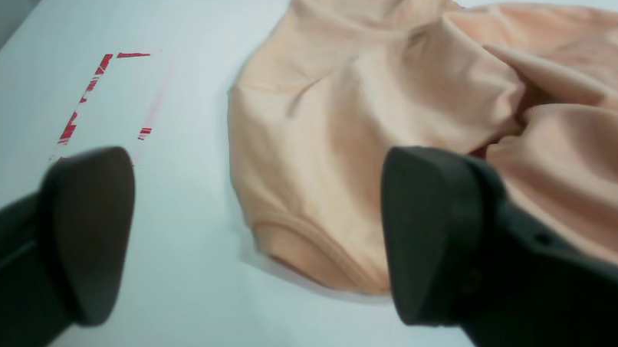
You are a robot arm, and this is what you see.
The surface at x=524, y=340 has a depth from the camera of 2.9 inches.
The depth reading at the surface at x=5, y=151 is 13.6 inches.
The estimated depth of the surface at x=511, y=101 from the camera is 11.1 inches.
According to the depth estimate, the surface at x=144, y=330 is 9.3 inches from the camera.
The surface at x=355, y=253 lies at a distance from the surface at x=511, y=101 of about 5.8 inches.
